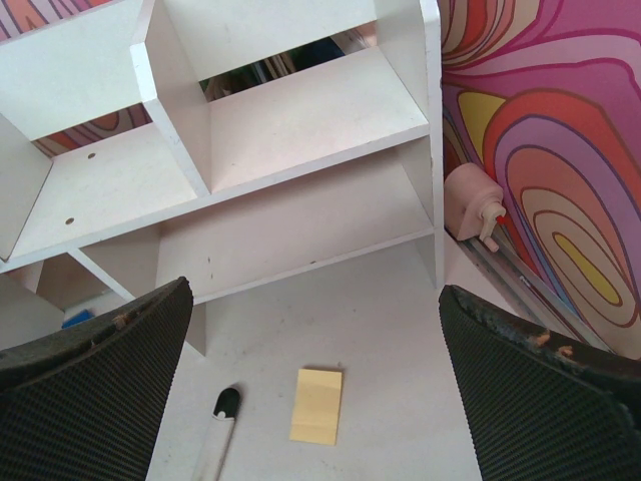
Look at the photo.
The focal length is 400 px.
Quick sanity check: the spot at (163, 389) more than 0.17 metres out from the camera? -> Nope.
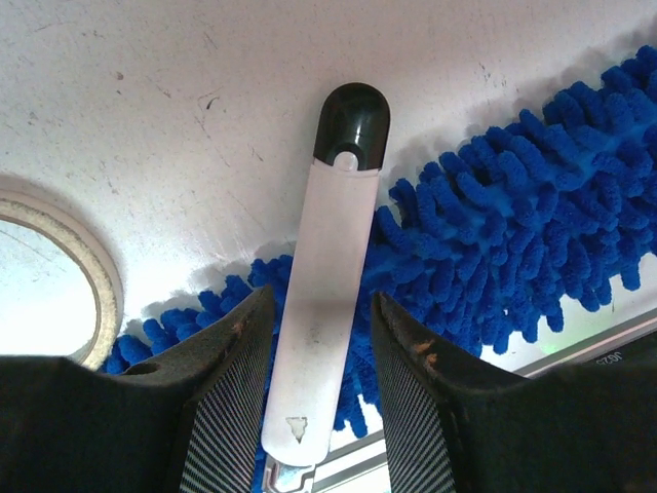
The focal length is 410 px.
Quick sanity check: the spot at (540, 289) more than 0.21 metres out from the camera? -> Nope.
